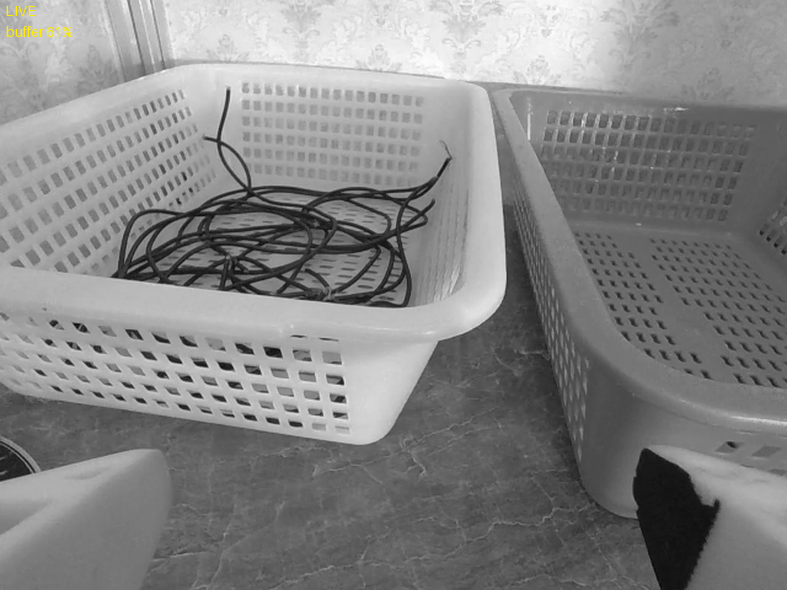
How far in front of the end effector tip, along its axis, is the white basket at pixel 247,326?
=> Roughly 5.0cm.
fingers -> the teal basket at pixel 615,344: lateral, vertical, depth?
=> Right by 6.1cm / up by 0.3cm / forward by 4.5cm.
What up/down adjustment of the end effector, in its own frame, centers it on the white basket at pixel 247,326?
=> Up by 0.4cm.
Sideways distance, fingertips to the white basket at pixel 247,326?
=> Left by 4.2cm.
